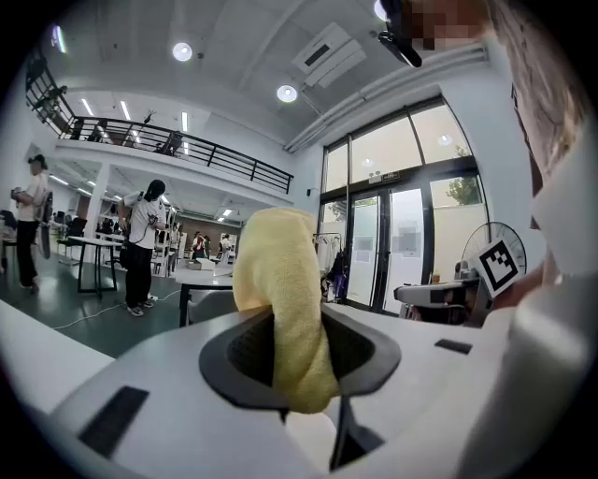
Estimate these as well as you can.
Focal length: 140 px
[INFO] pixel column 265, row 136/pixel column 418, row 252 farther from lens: pixel column 265, row 136
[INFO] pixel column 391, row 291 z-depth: 2.2 m
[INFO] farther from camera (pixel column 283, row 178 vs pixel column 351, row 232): pixel column 283, row 178
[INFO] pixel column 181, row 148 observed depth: 2.7 m
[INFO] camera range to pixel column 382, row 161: 2.7 m
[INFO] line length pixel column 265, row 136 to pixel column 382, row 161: 3.9 m
